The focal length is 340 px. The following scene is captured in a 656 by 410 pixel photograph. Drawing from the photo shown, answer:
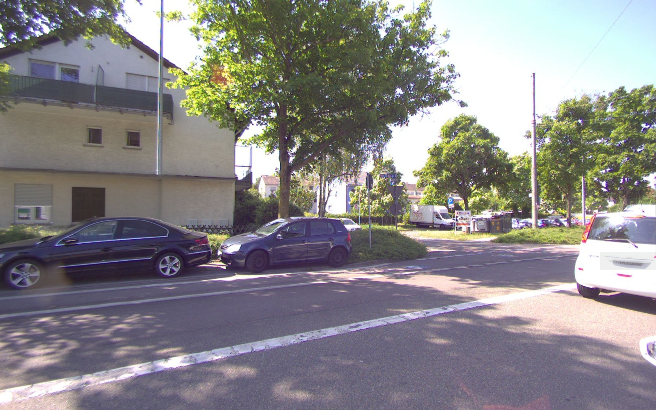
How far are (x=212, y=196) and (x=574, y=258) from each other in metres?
16.2

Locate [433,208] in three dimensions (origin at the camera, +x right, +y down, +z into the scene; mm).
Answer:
(13816, 115, 45339)

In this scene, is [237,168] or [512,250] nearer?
[512,250]

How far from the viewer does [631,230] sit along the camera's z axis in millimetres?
5544

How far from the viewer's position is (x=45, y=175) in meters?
15.3

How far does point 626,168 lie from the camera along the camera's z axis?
89.6 ft

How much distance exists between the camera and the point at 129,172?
15.5 meters

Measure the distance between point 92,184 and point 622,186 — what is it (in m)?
38.7

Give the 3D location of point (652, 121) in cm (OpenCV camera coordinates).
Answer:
(2694, -695, 2819)

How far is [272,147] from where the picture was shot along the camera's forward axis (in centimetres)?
1564

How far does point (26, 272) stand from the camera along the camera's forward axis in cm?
701

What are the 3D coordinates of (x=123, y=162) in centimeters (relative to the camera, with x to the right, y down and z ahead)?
(-1012, -213, 1644)

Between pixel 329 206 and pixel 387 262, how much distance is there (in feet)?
177

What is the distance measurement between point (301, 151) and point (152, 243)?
713 centimetres

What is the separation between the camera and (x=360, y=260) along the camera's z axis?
36.9ft

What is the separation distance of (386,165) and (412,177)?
16.4 m

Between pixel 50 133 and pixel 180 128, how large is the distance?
548 centimetres

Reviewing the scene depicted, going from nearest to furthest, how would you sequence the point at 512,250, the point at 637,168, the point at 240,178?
the point at 512,250 → the point at 240,178 → the point at 637,168

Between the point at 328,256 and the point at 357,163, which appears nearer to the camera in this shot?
the point at 328,256

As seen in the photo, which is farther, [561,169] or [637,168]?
[637,168]

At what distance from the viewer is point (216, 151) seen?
18.1 meters

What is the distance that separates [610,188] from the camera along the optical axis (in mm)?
30263

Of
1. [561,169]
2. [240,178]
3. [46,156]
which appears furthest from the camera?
[561,169]
